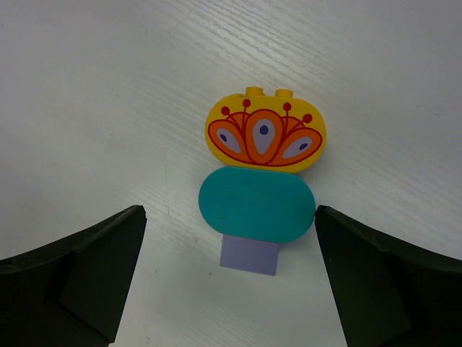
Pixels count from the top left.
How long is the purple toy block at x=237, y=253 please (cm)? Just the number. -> 3.1
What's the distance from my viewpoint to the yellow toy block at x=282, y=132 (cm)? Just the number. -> 14.5
